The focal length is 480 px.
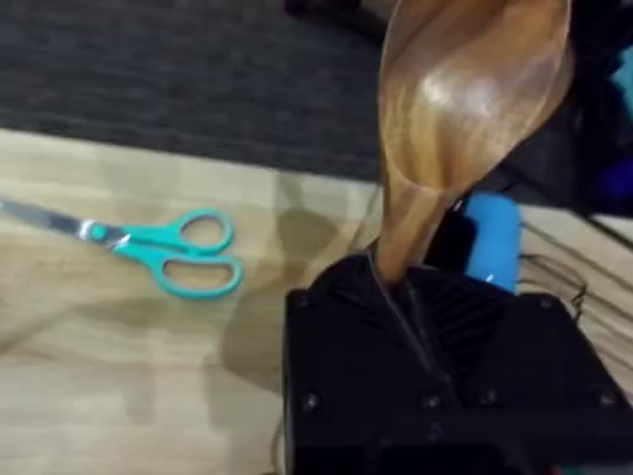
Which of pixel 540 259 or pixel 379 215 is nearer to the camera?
pixel 379 215

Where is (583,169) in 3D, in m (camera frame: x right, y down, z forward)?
(1.056, -0.269, 2.009)

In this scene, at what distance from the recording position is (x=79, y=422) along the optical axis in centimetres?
33.9

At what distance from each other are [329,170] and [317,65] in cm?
38.6

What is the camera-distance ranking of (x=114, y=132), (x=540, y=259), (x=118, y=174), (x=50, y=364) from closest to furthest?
(x=50, y=364), (x=118, y=174), (x=540, y=259), (x=114, y=132)

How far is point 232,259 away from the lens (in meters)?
0.407

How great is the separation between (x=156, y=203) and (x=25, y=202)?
0.102 m

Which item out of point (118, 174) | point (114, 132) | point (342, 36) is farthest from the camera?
point (342, 36)

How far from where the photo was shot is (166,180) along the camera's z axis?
41.7cm

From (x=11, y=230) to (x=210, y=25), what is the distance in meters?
1.368

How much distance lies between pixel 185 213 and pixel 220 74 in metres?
1.216

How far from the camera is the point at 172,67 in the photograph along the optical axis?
1453mm

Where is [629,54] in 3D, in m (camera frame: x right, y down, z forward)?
(1.136, -0.666, 1.862)

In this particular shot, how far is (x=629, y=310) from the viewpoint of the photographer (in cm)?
55.9

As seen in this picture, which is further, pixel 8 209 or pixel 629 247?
pixel 629 247

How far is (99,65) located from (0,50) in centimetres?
26.2

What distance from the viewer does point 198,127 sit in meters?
1.430

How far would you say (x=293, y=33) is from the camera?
1651 millimetres

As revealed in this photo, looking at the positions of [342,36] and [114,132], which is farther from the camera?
[342,36]

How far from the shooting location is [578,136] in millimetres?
2038

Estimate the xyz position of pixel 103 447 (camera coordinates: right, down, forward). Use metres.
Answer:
(-0.157, 0.155, 0.340)

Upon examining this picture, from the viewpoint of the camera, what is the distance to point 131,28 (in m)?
1.441

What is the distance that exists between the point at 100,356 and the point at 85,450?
67mm
